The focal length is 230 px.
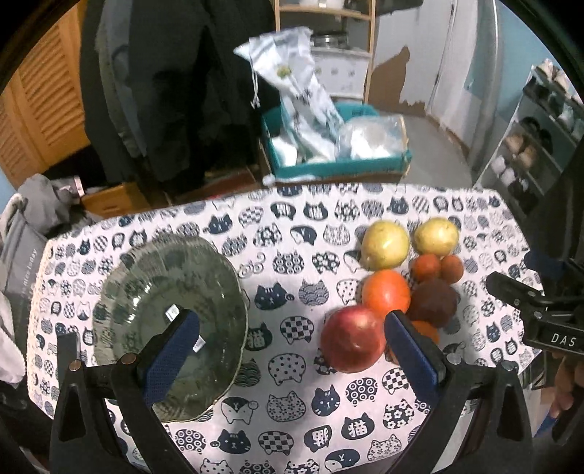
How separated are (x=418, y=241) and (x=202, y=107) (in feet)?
1.854

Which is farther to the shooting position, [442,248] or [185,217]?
[185,217]

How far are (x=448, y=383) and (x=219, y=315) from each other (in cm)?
26.6

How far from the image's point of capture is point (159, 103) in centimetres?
32.8

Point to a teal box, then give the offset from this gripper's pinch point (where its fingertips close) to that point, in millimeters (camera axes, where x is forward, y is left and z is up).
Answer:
(328,160), offset (359, -89, 234)

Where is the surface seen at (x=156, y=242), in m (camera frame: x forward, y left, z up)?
(0.319, 0.218, 0.006)

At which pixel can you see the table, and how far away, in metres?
(292, 226), 0.326 metres

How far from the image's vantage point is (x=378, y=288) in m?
0.242

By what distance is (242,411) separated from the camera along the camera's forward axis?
8.02 inches

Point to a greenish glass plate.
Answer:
[171,302]

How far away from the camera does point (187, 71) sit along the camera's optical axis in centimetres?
31.8

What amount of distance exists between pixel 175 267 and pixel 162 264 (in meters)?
0.025

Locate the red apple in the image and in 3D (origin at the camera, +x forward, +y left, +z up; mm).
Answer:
[352,339], at (194, -59, -88)

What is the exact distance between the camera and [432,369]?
6.1cm

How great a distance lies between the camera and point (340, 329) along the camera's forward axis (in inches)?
8.02

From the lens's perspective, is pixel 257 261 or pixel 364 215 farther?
pixel 364 215

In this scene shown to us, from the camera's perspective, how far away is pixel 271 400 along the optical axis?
0.666 ft

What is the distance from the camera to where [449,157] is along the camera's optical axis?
1.124 meters

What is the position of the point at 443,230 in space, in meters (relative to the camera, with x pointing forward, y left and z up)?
(0.281, -0.231, 0.023)

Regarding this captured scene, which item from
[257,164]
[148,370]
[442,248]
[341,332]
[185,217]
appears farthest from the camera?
[257,164]

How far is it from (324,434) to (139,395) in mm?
221
